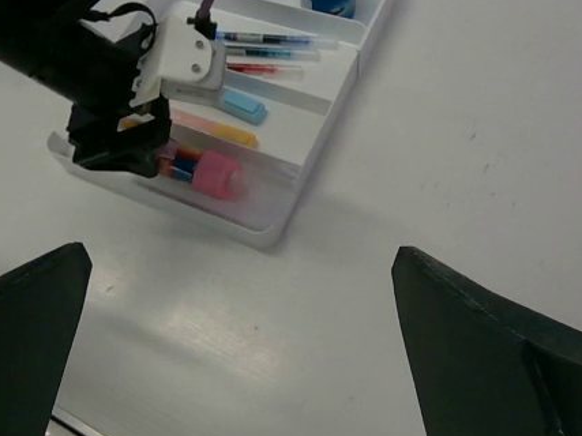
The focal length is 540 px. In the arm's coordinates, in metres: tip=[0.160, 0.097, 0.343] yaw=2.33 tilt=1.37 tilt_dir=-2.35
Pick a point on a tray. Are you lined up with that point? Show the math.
Tray: pixel (288, 116)
Going straight down, the gripper lands at: (313, 402)
Error right in the picture ≈ -0.016 m
Error up in the picture ≈ 0.284 m
Picture right, in the arm's axes = (cos(yaw), sin(yaw)) = (cos(2.33), sin(2.33)) = (-0.688, 0.725)
Picture up, in the arm's axes = (-sin(yaw), cos(yaw)) = (-0.725, -0.688)
Move = error right · picture right + error up · picture up = -0.016 · (-0.688, 0.725) + 0.284 · (-0.725, -0.688) = (-0.195, -0.207) m
Target = tip + move = (0.160, 0.097) + (-0.195, -0.207) = (-0.035, -0.110) m
Length of the move = √((-0.195)² + (-0.207)²) = 0.284 m
Lined up (within 0.02 m)? 0.284 ≥ 0.02, so no
